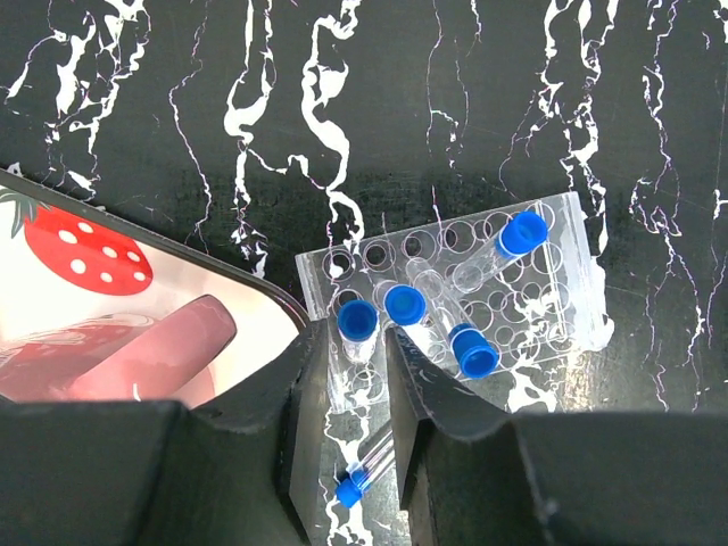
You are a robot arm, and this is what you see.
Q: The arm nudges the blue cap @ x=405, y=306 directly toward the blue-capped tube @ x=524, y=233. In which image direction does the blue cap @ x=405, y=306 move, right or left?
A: right
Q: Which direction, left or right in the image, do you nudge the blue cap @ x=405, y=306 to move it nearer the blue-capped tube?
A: right
